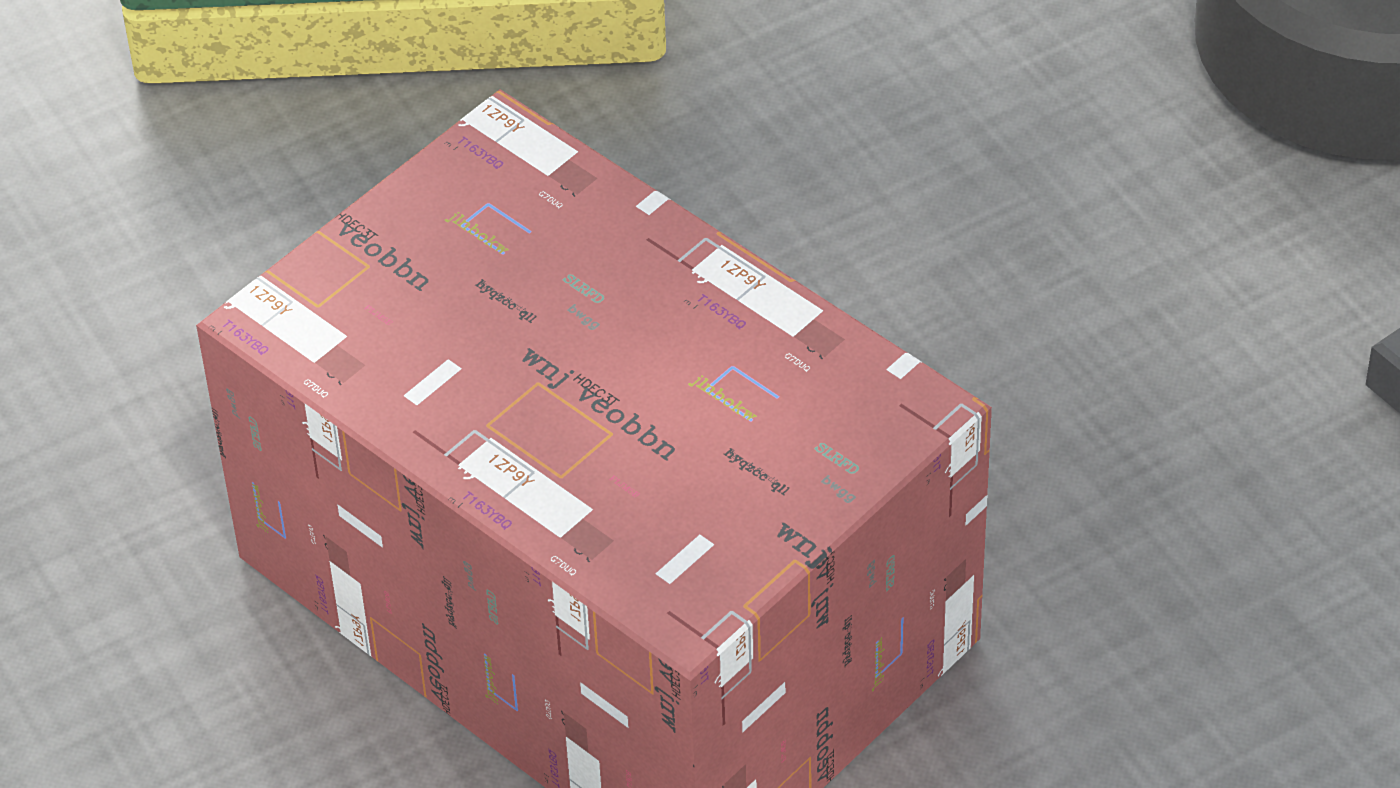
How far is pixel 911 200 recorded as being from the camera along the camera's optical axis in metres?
0.78

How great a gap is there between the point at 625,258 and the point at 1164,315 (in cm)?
12.9

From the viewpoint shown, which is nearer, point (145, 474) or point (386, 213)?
point (386, 213)

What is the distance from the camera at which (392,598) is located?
687 mm

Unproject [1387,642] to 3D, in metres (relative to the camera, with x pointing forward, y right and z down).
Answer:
(0.707, 0.125, 0.045)

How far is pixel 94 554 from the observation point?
727 millimetres

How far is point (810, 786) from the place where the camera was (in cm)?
68.3

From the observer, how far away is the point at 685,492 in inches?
25.49

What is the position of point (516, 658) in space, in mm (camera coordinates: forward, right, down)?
(665, -31, 45)

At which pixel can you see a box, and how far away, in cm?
(598, 471), 65.1 cm

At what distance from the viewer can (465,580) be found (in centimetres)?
66.1

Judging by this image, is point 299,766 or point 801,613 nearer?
point 801,613

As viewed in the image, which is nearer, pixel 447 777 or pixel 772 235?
pixel 447 777

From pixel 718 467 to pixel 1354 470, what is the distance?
145 millimetres

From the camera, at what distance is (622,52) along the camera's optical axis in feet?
2.63

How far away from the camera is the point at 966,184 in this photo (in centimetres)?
78.3

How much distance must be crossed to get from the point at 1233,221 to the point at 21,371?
24.0cm

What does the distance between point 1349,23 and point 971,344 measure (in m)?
0.10
